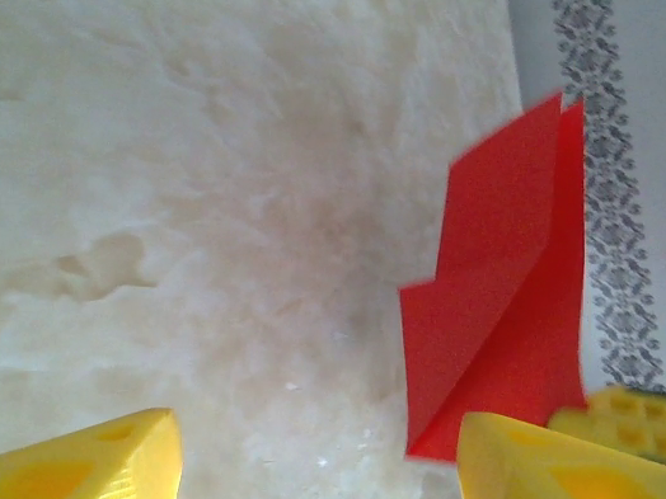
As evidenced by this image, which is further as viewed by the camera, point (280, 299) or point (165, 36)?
point (280, 299)

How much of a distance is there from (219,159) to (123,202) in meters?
0.062

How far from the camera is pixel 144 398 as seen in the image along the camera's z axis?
8.67 inches

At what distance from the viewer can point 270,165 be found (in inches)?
11.67

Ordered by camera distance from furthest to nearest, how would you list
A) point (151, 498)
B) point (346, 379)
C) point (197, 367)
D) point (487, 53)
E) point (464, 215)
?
point (487, 53) → point (346, 379) → point (464, 215) → point (197, 367) → point (151, 498)

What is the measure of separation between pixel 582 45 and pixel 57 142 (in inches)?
28.00

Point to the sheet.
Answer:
(502, 287)

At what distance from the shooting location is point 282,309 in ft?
0.960

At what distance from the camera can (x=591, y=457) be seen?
7.3cm

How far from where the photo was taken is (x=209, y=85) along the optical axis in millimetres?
267

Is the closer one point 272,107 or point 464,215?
point 464,215

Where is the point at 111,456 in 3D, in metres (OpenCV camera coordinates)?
(-0.032, 0.030, 0.071)

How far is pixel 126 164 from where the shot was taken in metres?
0.226

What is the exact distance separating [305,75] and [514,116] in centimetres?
40.4

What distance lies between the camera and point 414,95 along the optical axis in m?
0.445

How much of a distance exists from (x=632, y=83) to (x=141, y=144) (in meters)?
0.665

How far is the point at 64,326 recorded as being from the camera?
19.7 centimetres

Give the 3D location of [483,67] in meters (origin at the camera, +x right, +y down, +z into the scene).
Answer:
(0.173, -0.209, 0.579)
